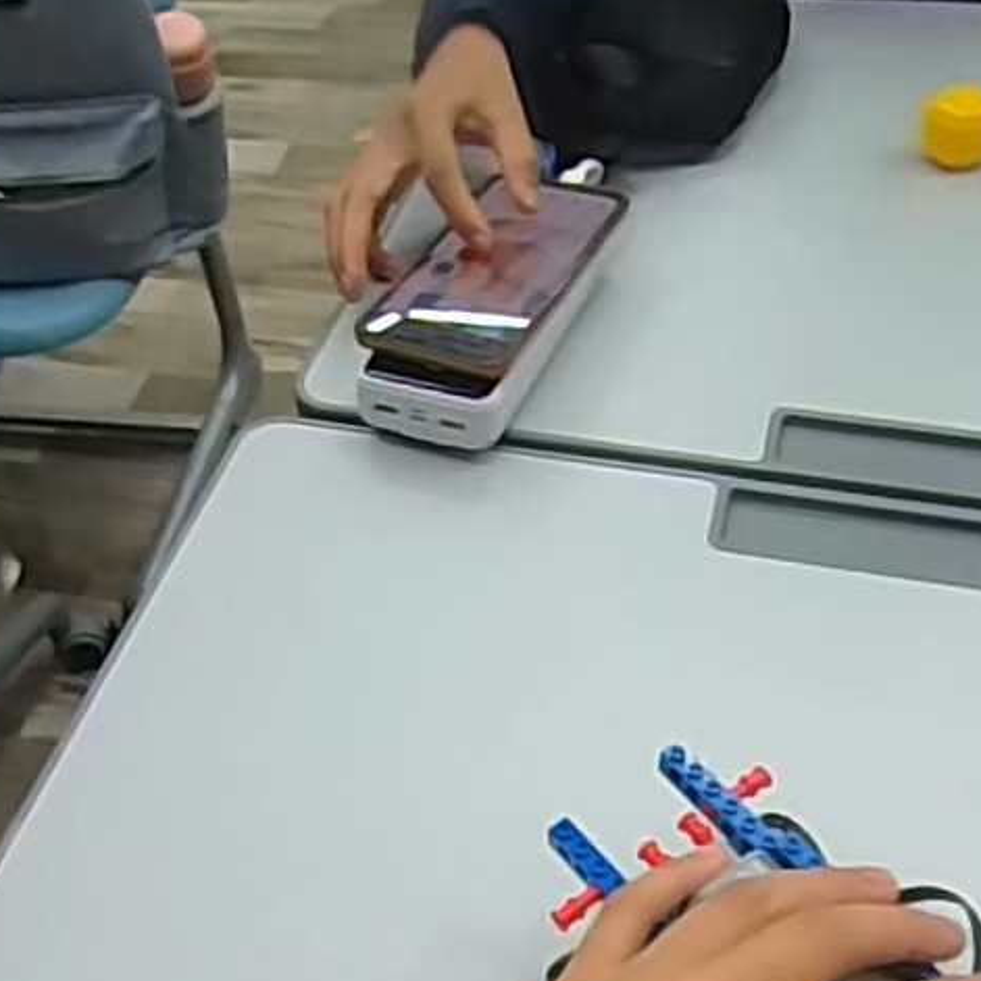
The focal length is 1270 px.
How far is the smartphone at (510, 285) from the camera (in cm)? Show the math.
Opposite edges: (588, 187), (404, 374)
Physical size parallel to the image plane ≈ 12.4 cm
Apparent size = √((588 − 404)² + (374 − 187)²) = 262 px
Distance from the camera = focal length × physical size / apparent size = 1270 × 12.4 / 262 = 60.1 cm
